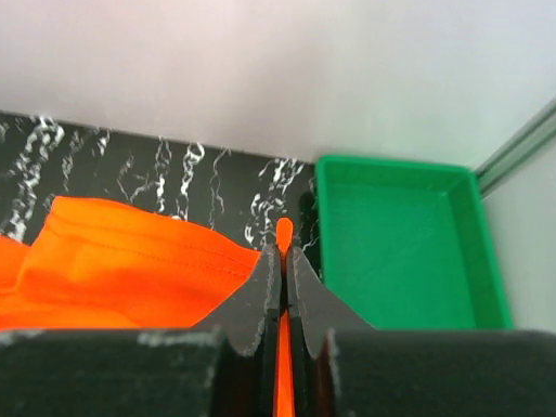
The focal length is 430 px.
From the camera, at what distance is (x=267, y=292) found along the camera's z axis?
0.329 feet

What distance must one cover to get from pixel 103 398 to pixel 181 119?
1.977ft

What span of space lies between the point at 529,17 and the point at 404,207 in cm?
31.9

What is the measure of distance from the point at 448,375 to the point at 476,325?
24.93 inches

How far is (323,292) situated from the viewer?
10.1cm

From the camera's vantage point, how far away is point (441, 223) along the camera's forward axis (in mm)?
656

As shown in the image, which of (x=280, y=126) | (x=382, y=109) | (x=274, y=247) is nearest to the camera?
(x=274, y=247)

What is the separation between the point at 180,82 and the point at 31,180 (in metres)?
0.250

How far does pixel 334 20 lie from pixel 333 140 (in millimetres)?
210

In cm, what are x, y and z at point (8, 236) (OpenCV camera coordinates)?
(-34.4, 3.6, 54.6)

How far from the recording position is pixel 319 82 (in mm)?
510

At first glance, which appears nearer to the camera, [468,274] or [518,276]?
[518,276]

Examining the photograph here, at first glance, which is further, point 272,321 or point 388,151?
point 388,151

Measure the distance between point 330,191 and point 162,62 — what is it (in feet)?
0.979

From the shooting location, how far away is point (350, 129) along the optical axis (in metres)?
0.587

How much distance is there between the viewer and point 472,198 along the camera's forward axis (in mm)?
619

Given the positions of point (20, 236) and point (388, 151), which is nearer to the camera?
point (20, 236)

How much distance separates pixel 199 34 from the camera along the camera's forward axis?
460mm

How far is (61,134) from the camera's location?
621 millimetres

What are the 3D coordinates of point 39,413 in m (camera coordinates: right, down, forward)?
(-0.017, 0.015, 0.031)

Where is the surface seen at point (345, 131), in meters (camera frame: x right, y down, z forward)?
(0.095, -0.108, 0.593)

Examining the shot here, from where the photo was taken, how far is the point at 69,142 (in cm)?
61.8

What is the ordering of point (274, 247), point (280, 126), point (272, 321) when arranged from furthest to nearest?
1. point (280, 126)
2. point (274, 247)
3. point (272, 321)
